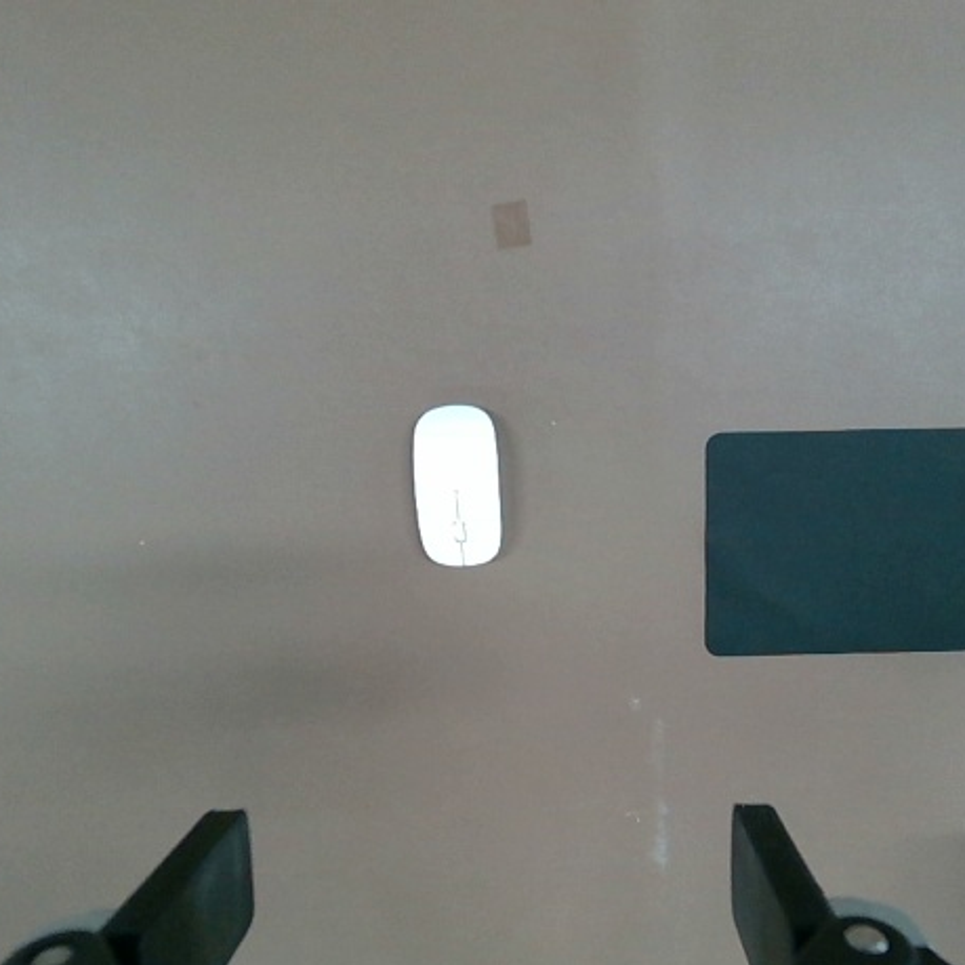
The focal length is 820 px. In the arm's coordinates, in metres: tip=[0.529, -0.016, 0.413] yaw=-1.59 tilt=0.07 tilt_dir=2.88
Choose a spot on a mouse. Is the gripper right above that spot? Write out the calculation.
Mouse: at (459, 484)
Spot straight below the gripper: (543, 506)
Gap right in the picture ≈ -0.056 m
Gap up in the picture ≈ 0.019 m
Picture right, in the arm's axes = (cos(yaw), sin(yaw)) = (cos(-1.59), sin(-1.59)) = (-0.019, -1.000)
Picture up, in the arm's axes = (-sin(yaw), cos(yaw)) = (1.000, -0.019)
Move = gap right × picture right + gap up × picture up = -0.056 × (-0.019, -1.000) + 0.019 × (1.000, -0.019) = (0.020, 0.056) m
Target = tip + move = (0.529, -0.016) + (0.020, 0.056) = (0.549, 0.040) m
Distance to move = √(0.020² + 0.056²) = 0.059 m
Lined up (within 0.02 m)? 0.059 ≥ 0.02, so no
